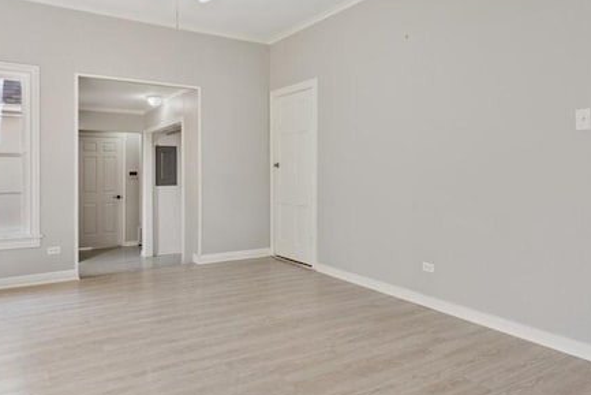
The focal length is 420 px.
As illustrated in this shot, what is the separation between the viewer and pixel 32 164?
13.3 ft

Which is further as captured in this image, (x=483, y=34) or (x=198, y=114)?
(x=198, y=114)

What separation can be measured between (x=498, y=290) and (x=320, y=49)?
3043 mm

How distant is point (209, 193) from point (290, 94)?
63.2 inches

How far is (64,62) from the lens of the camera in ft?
13.6

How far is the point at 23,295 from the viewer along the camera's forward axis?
3753 mm

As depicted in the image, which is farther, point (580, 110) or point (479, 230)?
point (479, 230)

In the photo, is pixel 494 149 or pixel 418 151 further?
pixel 418 151

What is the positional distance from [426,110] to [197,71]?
2.84m

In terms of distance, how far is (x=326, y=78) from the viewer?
4603mm

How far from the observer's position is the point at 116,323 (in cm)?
316

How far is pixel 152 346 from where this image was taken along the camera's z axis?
276cm

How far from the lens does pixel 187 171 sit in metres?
5.39

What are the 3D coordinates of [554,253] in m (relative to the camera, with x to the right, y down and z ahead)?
(1.66, 0.35, 2.83)

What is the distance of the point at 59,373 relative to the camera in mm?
2366

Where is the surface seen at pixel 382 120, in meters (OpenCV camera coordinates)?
(0.82, -0.74, 3.99)

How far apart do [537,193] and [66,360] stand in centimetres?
320

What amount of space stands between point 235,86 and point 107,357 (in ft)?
12.0

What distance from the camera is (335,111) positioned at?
4525mm

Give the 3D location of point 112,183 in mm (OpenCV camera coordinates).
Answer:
(-3440, -267, 7603)

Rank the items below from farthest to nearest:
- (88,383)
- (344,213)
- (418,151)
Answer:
(344,213) > (418,151) > (88,383)

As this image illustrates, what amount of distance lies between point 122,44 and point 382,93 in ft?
9.55

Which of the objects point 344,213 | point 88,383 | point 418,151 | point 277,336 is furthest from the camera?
point 344,213
